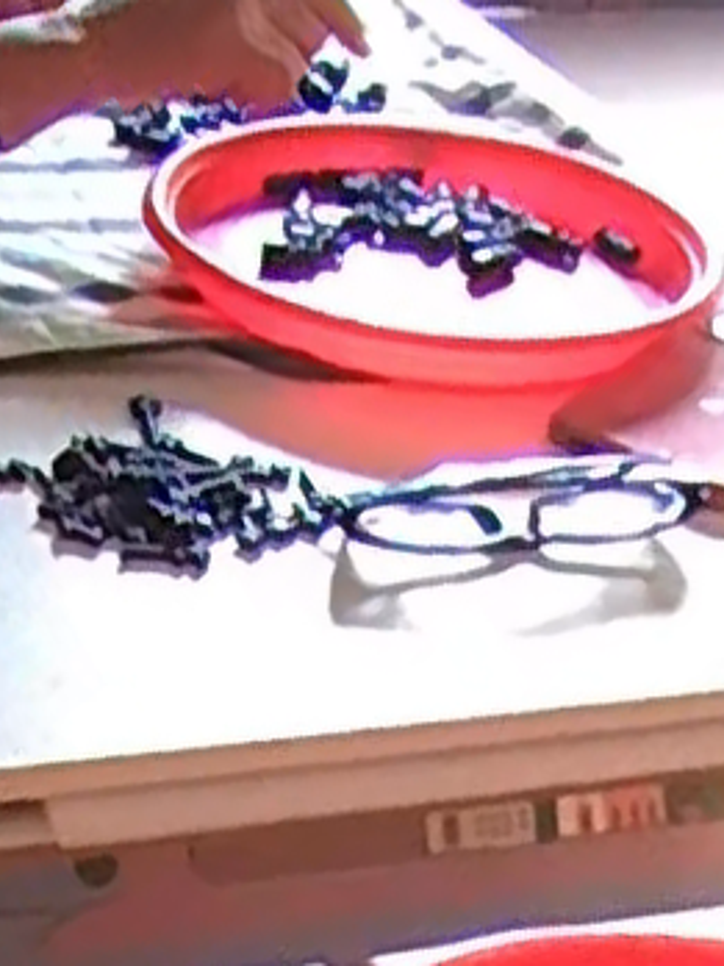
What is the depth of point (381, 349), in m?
0.820
